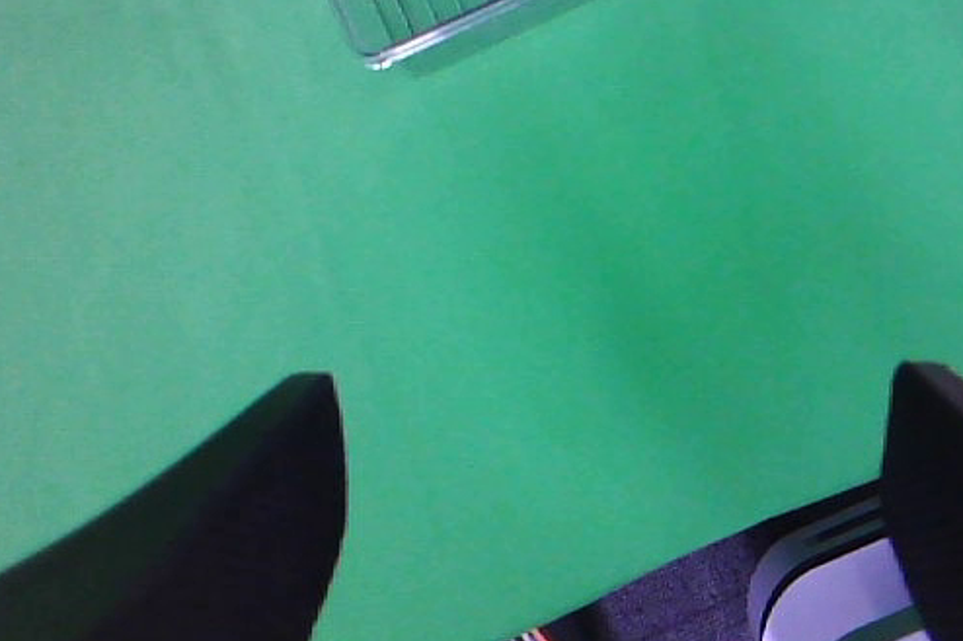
### How big is the sideways gap from the hand to the green cloth near 576,248, and which way? Report lengths in inches. Just the number. Count left as positive.
0.4

### How far forward, along the gripper's axis, is the green cloth near 576,248 from the tips of the jaws? Report lengths in inches. Just the number.
9.4

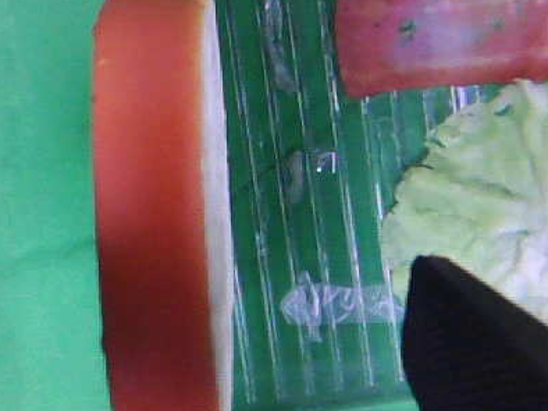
### How big is the sideways gap from the hand to the bread near 160,229, and which way? Report lengths in inches. Just the number. Use signs: + is left.
0.2

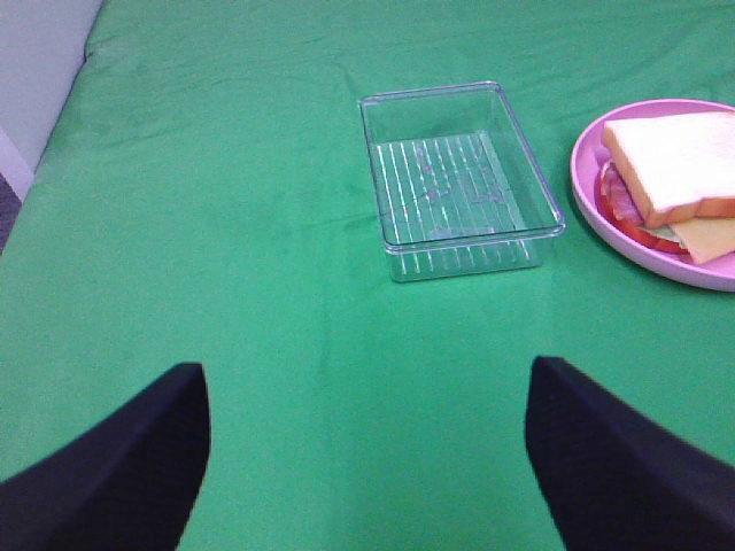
### How big is the sideways gap from the hand to the plate near 586,189, and which way? Report lengths in inches. Just the number. Count left as positive.
-7.7

